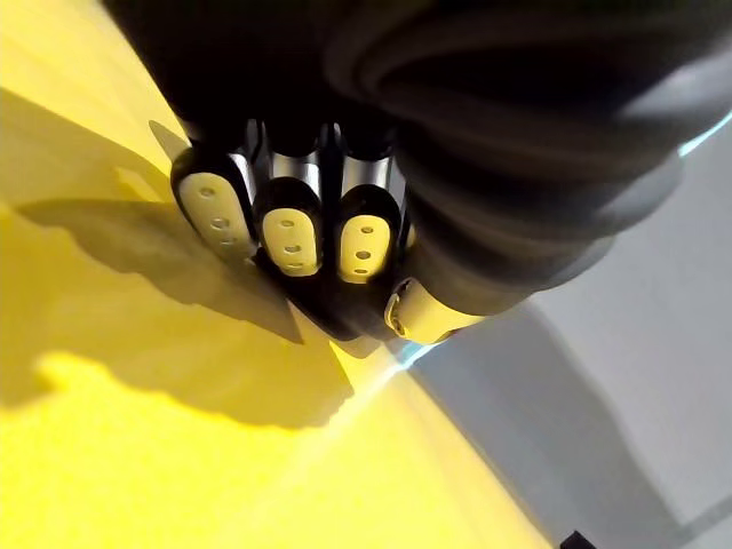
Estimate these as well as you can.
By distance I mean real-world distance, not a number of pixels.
How far off is the spot at pixel 225,191 from the spot at pixel 498,141? No need to be exact. Reply in plain English.
Answer: Straight-line distance, the spot at pixel 498,141 to the spot at pixel 225,191: 69 millimetres.
How far off is the spot at pixel 161,151 from the spot at pixel 65,230? No need to be exact. Reply in plain English.
Answer: Straight-line distance, the spot at pixel 65,230 to the spot at pixel 161,151: 63 millimetres.
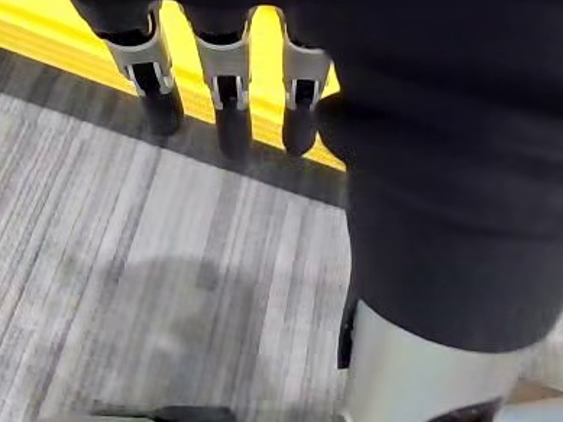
How far off is the spot at pixel 460,395 from the spot at pixel 456,278? No need to be exact. Reply in plain English.
Answer: Straight-line distance, the spot at pixel 456,278 to the spot at pixel 460,395: 39 millimetres.
How far off is the spot at pixel 453,366 from the spot at pixel 67,312? No need to be exact. Reply in plain English.
Answer: Straight-line distance, the spot at pixel 67,312 to the spot at pixel 453,366: 554 millimetres.
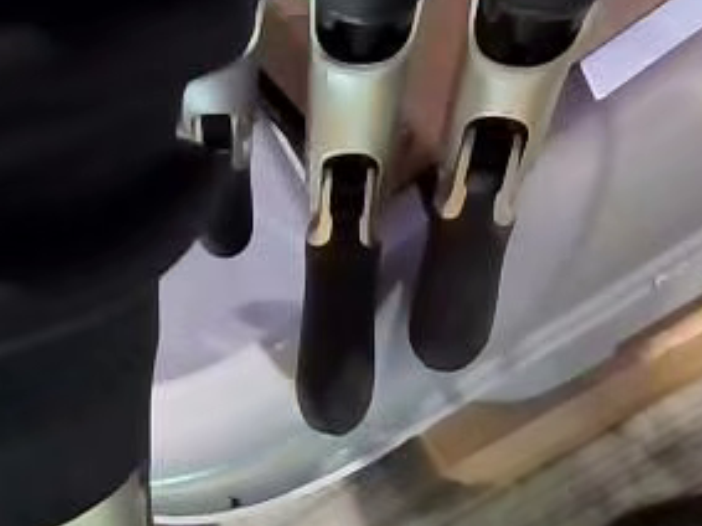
How far off is the spot at pixel 675,68 from the spot at pixel 271,388? No need to be exact. Reply in plain English.
Answer: Straight-line distance, the spot at pixel 271,388 to the spot at pixel 675,68: 91 millimetres.
How far off is the spot at pixel 167,249 from the spot at pixel 256,492? No need to be exact. Reply in plain English.
Answer: Straight-line distance, the spot at pixel 256,492 to the spot at pixel 167,249: 110 millimetres.
